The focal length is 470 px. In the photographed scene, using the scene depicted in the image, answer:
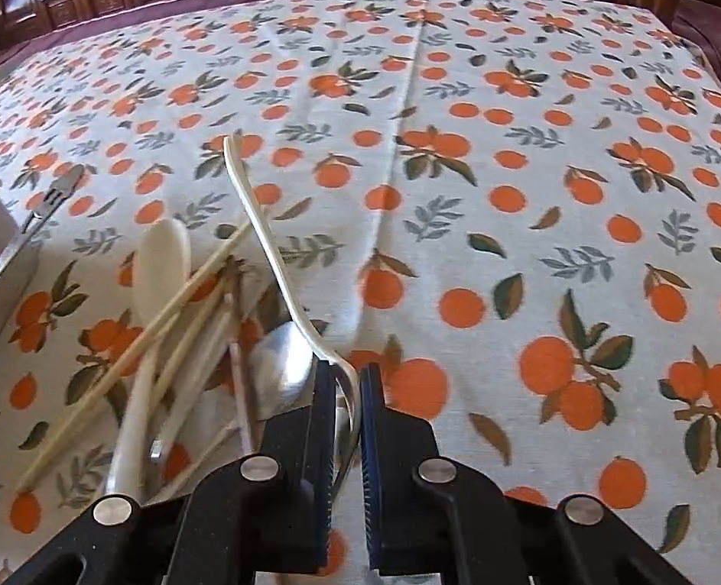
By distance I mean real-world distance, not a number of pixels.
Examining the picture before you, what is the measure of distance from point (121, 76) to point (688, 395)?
0.572 metres

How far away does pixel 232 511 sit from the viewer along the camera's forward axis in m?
0.070

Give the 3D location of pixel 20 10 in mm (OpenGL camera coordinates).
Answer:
(-1284, 1042, -1183)

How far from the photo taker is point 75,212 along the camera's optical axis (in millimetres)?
287

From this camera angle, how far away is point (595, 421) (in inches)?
6.49

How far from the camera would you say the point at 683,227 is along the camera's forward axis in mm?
219

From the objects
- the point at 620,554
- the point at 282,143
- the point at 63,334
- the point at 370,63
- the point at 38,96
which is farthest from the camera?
the point at 38,96

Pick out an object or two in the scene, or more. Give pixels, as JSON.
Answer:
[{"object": "white-handled fork", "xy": [266, 236]}]

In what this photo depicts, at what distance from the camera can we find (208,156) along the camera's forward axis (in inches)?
11.99

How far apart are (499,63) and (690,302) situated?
0.259 meters

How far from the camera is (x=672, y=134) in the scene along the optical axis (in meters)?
0.272

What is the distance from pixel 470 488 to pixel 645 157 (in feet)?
0.902

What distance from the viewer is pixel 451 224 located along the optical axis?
0.784 ft

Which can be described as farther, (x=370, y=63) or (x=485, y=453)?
(x=370, y=63)

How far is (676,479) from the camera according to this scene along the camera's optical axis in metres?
0.143

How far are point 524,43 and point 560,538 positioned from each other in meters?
0.426

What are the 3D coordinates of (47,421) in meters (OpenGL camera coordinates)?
(-0.152, -0.066, -0.187)

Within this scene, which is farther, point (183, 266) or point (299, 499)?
point (183, 266)
